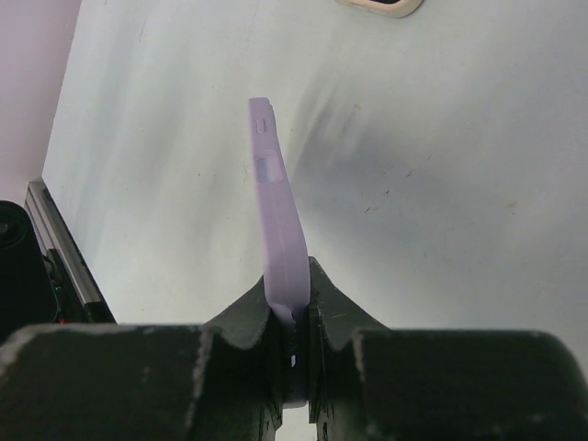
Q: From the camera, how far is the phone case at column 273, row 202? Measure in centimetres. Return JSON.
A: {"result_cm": 11.2}
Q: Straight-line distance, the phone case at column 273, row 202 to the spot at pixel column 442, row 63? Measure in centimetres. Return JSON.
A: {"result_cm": 14.1}
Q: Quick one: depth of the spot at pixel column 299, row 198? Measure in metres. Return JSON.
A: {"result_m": 0.252}
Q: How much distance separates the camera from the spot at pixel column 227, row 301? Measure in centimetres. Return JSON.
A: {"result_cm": 29.7}
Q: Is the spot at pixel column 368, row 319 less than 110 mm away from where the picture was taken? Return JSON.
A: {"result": true}
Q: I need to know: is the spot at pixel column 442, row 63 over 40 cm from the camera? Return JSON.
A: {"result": false}
